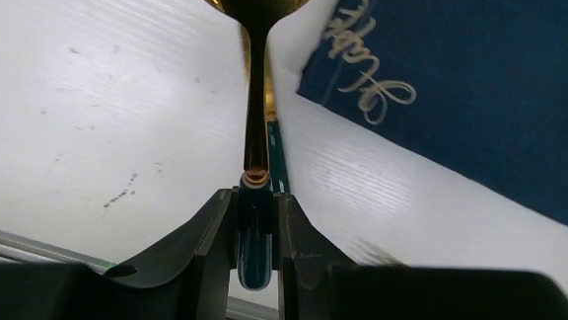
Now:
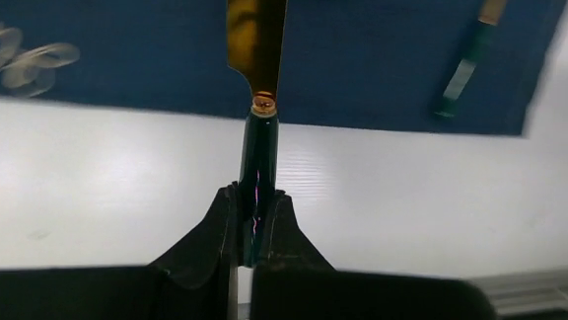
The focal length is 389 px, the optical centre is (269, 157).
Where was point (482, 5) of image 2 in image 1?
out of view
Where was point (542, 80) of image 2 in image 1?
out of view
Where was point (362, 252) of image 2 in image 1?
out of view
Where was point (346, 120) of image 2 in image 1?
out of view
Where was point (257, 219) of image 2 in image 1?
on the gripper
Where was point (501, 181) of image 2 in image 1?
out of view
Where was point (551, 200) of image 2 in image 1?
out of view
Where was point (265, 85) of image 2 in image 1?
moved
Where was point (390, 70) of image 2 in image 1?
out of view
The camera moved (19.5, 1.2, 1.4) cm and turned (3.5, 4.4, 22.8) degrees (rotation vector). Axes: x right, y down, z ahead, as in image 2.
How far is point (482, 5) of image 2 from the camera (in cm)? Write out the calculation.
In image 1: out of view, so can't triangulate
Estimated depth ≈ 30.9 cm
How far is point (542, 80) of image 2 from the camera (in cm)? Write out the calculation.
In image 1: out of view, so can't triangulate
Estimated depth ≈ 35.3 cm
